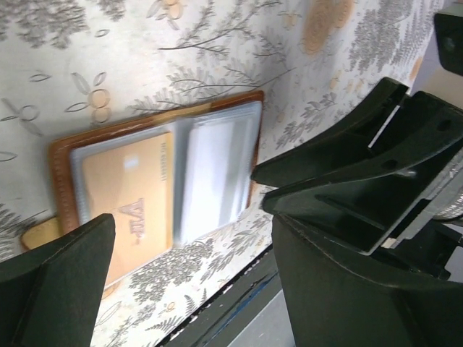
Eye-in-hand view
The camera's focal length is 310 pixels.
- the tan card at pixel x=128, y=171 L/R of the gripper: Left
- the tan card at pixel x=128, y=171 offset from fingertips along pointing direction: 25mm
